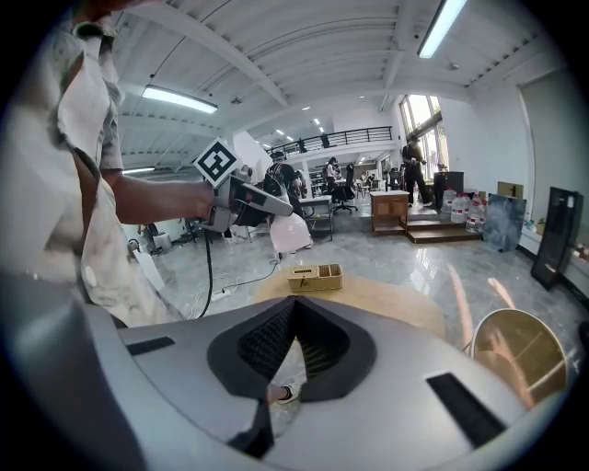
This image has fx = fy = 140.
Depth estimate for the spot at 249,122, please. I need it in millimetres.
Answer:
2670 mm
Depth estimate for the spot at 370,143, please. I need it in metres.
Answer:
6.607 m
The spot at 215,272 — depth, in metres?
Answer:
2.035 m
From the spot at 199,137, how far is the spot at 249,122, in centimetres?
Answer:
161.6 cm
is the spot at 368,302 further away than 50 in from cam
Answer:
no
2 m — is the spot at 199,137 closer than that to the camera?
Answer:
no
